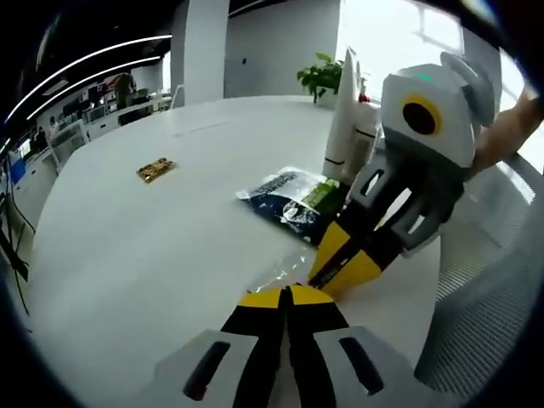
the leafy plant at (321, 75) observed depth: 79.8 centimeters
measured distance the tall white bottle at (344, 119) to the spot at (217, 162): 20.2 centimeters
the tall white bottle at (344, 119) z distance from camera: 19.3 centimeters
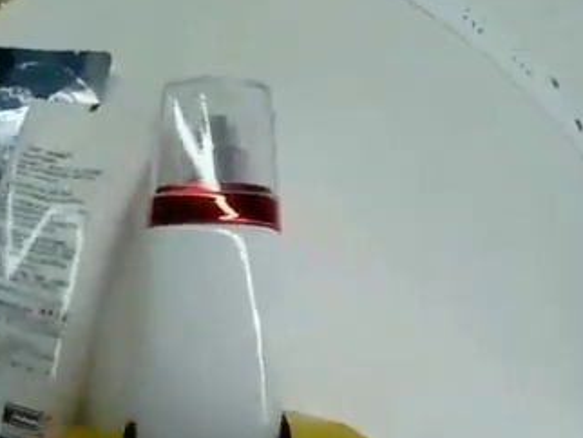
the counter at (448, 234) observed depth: 15.7 centimeters
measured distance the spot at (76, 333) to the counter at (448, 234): 15.2 centimeters
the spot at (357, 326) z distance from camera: 13.7 centimeters
